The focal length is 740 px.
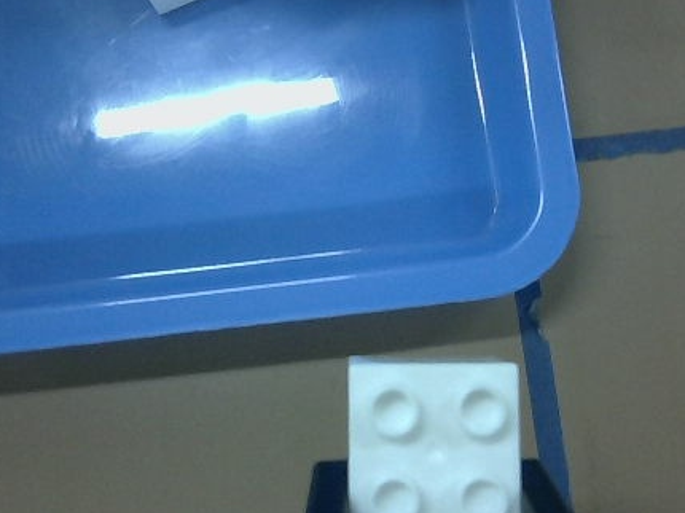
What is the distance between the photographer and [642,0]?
0.287m

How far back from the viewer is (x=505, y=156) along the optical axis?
0.272m

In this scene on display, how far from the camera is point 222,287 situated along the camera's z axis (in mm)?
258

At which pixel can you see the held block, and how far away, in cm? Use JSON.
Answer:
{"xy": [435, 450], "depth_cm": 13.6}

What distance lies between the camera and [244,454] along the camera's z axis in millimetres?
275

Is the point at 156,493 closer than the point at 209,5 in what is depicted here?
Yes

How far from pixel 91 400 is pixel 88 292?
0.041m

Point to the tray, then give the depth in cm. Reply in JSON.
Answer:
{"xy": [260, 209], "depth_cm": 28.5}

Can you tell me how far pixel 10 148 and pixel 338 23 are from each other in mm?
139

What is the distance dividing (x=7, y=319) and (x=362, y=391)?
0.166 meters

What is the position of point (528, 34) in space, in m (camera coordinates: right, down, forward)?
(0.065, -0.078, 0.257)

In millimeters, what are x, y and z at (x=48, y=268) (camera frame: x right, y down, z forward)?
(-112, 4, 289)

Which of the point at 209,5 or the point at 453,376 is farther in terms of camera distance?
the point at 209,5

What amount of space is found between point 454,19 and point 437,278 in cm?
11.0

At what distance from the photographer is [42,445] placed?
0.282 meters

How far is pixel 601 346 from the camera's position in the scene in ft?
0.886

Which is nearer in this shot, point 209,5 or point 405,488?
point 405,488

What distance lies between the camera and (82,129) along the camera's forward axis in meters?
0.296

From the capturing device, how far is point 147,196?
29.0 centimetres
